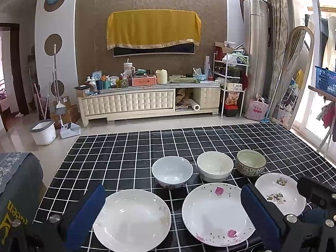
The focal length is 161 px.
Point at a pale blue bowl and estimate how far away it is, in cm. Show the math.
Pixel: (172, 174)
Edges: (151, 171), (193, 171)
Size in the image = 193 − 151 = 42 px
Physical size ≈ 10.8 cm
Depth = focal length × physical size / size in the image = 161 × 10.8 / 42 = 41.4 cm
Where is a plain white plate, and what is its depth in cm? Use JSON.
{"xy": [132, 220], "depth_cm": 31.5}
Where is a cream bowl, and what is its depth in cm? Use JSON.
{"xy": [215, 166], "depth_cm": 46.5}
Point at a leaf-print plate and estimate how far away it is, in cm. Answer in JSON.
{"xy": [280, 194], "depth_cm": 35.9}
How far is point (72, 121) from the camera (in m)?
1.661
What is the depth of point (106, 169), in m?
0.475
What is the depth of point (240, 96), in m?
1.836
